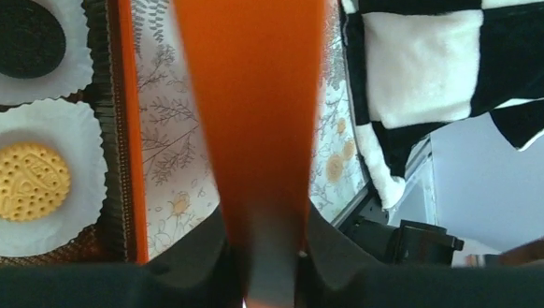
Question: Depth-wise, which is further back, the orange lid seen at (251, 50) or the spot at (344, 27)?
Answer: spot at (344, 27)

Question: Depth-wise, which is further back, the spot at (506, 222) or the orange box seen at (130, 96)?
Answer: spot at (506, 222)

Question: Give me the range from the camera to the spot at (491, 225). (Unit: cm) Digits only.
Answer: 77.9

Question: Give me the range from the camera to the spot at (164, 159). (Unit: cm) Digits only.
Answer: 32.9

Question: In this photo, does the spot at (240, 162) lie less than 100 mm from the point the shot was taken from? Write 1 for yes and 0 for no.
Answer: 1

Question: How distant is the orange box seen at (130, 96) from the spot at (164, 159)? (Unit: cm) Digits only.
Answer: 9.4

